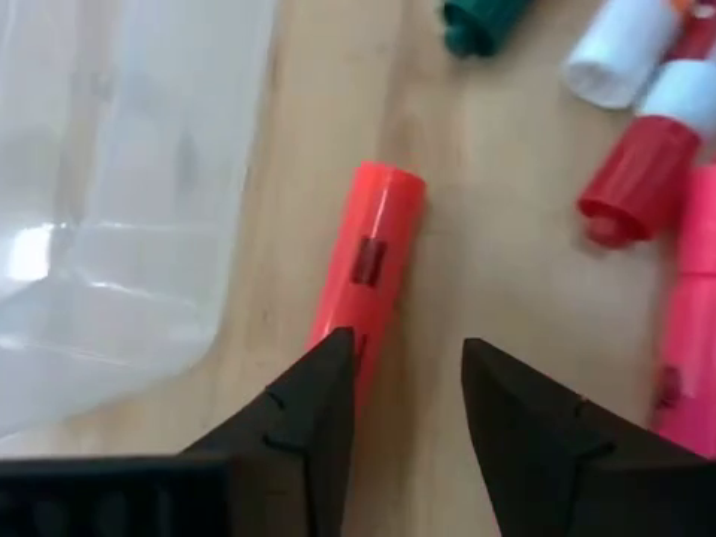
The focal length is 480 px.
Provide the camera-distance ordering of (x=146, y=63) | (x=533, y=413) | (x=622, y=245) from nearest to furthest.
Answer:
1. (x=533, y=413)
2. (x=622, y=245)
3. (x=146, y=63)

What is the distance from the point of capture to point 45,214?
16.0 cm

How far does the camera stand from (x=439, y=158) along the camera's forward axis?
0.128 metres

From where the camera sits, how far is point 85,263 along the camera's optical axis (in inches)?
6.07

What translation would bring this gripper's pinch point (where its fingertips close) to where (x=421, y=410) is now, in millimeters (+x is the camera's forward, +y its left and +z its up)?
(13, -4, -16)

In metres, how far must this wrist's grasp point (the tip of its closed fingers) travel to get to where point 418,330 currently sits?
0.016

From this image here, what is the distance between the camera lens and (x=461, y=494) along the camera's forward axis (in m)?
0.117

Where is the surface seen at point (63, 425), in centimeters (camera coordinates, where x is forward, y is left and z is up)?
(14.9, 9.1, -4.9)

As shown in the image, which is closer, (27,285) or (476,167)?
(476,167)

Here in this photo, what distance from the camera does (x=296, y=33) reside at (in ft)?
0.472

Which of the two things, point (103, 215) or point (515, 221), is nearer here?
point (515, 221)

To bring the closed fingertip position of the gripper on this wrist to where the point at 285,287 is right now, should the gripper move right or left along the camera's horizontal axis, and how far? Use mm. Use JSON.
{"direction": "left", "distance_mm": 32}

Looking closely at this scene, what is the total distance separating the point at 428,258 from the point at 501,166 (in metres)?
0.030

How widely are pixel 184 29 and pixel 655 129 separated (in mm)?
138

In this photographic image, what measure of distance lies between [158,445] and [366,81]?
4.74 inches

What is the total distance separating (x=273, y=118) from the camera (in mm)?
143

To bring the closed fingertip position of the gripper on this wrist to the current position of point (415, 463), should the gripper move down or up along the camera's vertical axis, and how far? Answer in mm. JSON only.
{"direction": "down", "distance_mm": 29}

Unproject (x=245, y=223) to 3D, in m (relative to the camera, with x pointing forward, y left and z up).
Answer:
(0.141, 0.033, 0.013)

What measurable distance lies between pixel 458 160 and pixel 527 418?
7.5cm

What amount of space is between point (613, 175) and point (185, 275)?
0.381ft

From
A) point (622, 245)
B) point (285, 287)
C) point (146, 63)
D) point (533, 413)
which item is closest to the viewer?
point (533, 413)

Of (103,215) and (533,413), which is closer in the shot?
(533,413)

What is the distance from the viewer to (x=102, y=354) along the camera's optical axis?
0.149 meters

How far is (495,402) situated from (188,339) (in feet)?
0.306

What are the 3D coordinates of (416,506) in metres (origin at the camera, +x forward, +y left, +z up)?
(0.120, -0.015, -0.060)

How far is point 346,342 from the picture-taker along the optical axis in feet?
0.336

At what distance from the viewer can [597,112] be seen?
0.119m
